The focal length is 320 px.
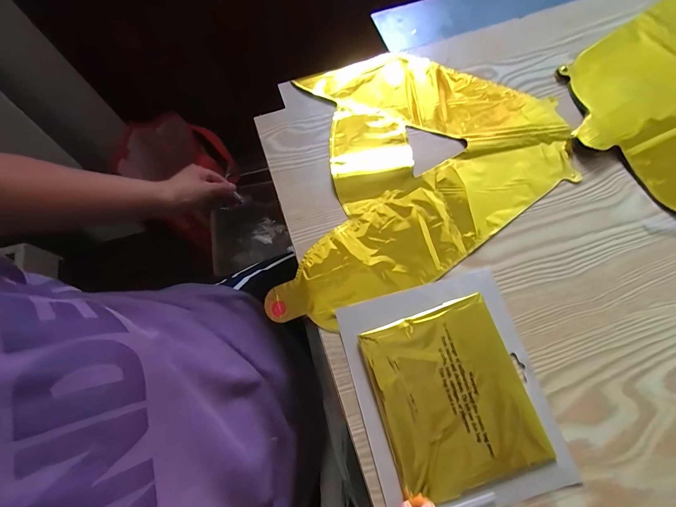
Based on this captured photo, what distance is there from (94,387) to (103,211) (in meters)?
0.32

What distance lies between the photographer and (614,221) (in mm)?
352

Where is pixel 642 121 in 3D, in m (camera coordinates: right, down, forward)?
(0.365, -0.158, 0.385)

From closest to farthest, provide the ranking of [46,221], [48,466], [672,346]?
[48,466] → [672,346] → [46,221]

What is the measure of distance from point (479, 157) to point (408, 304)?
0.659ft

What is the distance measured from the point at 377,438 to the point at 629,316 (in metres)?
0.28

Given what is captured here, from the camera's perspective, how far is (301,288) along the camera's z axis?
13.08 inches

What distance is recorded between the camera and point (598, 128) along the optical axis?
1.240ft

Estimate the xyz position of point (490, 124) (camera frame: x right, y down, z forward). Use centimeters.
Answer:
(18.7, -15.7, 39.2)

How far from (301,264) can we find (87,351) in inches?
7.53

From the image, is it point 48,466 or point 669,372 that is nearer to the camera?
point 48,466

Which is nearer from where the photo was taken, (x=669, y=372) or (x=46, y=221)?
(x=669, y=372)

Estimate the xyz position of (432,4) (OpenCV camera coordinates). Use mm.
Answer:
(145, -381, 491)

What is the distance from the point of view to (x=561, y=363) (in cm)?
30.3

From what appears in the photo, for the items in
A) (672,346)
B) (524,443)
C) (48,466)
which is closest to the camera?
(48,466)

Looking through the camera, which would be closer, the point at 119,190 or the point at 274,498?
the point at 274,498

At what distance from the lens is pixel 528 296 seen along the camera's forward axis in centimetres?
32.6

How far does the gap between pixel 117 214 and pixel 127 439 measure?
0.35 metres

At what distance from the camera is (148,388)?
8.02 inches

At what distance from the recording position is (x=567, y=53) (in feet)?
1.42

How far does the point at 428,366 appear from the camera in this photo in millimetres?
295

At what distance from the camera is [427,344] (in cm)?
30.1

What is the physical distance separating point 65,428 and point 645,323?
1.532ft
